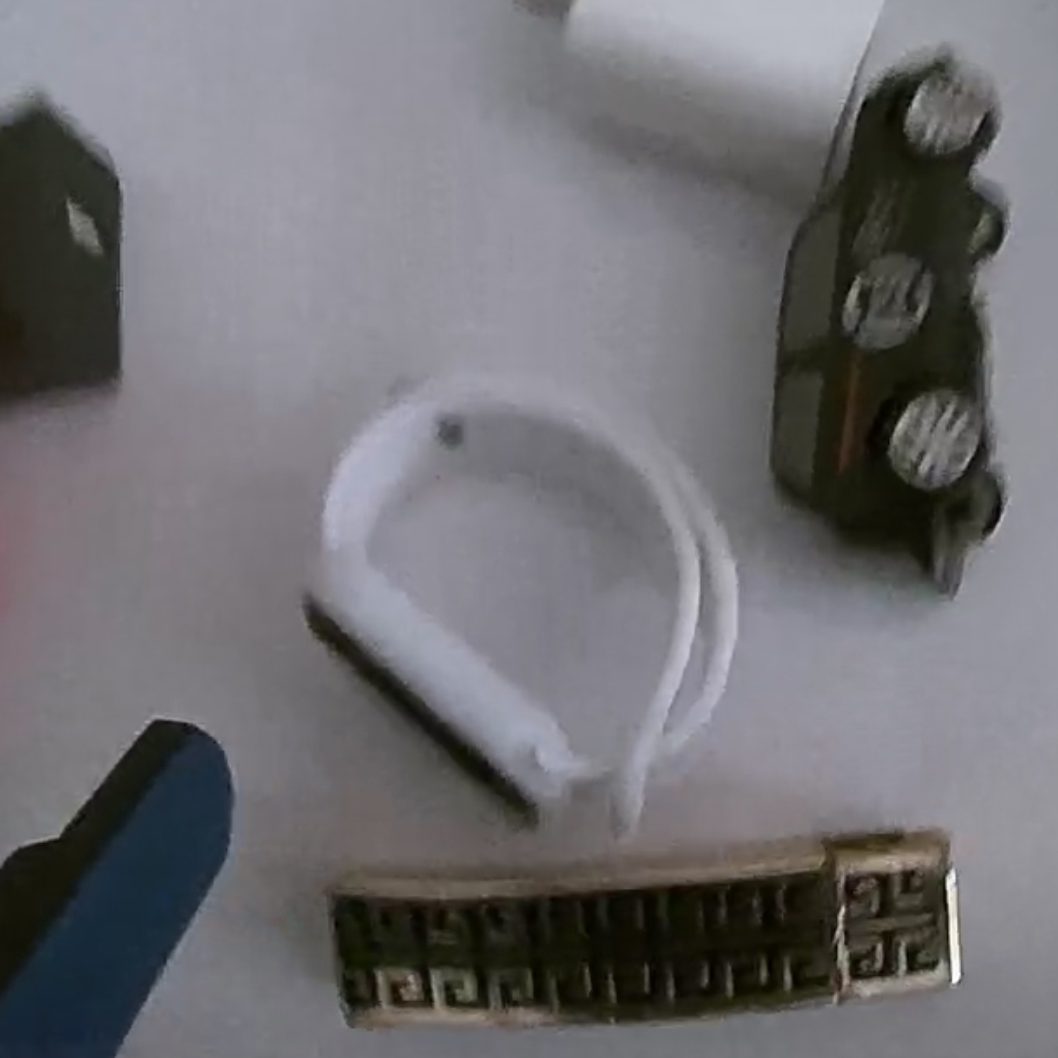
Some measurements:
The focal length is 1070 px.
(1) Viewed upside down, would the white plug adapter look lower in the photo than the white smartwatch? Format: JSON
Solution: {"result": "yes"}
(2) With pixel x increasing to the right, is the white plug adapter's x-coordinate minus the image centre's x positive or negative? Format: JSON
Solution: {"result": "positive"}
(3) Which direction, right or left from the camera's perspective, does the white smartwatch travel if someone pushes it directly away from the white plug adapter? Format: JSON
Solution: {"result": "left"}
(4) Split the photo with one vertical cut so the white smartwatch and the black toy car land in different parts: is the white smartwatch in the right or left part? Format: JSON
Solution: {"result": "left"}
